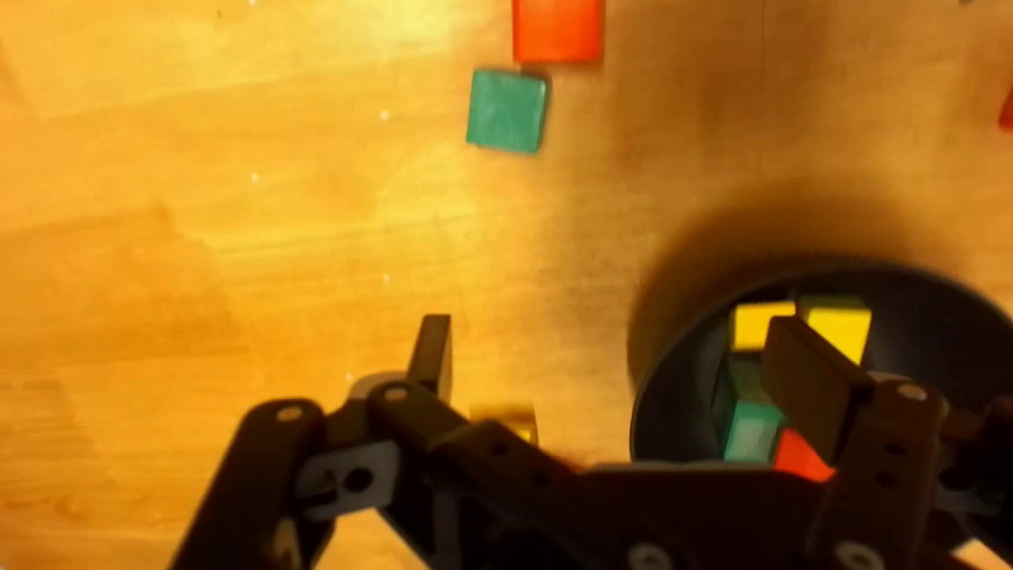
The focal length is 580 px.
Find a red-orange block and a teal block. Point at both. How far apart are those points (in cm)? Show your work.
Red-orange block: pixel (557, 31), depth ≈ 24.3 cm
Teal block: pixel (751, 435), depth ≈ 28.7 cm
Offset across the image ≈ 20.6 cm
Depth offset = 28.7 - 24.3 = 4.4 cm
Distance = √(offset across the image² + depth offset²) = √(20.6² + 4.4²) = 21.1 cm
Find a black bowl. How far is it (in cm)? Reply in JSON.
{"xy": [941, 317], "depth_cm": 26.5}
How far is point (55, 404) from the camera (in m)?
0.406
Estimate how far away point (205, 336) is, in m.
0.365
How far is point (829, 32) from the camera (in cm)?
25.3
